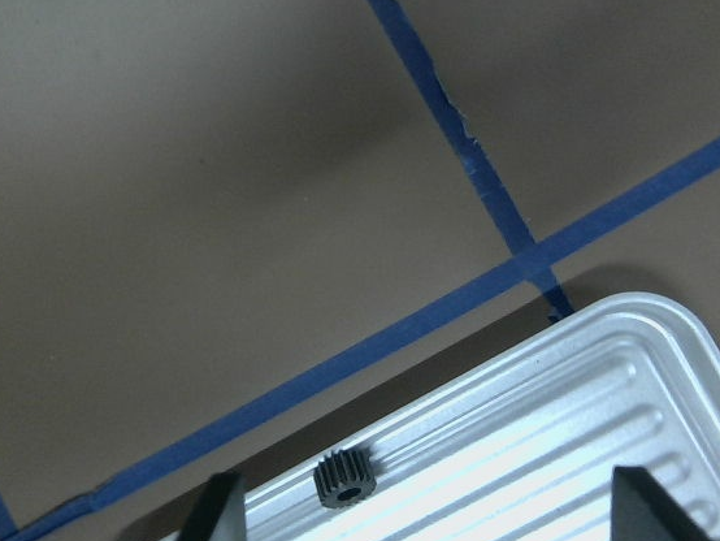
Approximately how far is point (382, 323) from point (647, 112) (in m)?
0.13

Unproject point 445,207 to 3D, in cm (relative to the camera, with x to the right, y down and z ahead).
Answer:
(3.3, -2.5, 23.4)

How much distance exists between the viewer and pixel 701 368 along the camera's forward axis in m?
0.22

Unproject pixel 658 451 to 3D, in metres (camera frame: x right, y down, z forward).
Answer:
(0.112, 0.068, 0.224)

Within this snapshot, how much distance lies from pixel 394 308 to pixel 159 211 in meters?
0.10

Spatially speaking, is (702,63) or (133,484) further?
(133,484)

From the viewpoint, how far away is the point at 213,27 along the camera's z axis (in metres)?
0.24

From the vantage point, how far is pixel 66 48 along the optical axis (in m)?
0.25

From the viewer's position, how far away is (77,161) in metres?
0.25

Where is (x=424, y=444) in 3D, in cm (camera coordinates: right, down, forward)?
(2.5, 6.7, 23.4)

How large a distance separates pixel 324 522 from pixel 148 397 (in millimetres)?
87

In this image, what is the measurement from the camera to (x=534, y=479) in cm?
22.9

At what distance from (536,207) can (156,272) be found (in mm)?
153

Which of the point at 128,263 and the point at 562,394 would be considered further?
the point at 128,263

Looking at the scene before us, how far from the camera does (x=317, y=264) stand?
0.789 feet

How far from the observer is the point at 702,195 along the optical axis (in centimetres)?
22.2

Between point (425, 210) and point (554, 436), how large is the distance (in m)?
0.10

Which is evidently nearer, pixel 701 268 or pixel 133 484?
pixel 701 268

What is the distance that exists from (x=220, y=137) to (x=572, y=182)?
0.14m

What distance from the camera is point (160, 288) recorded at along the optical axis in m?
0.25

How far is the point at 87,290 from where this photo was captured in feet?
0.83
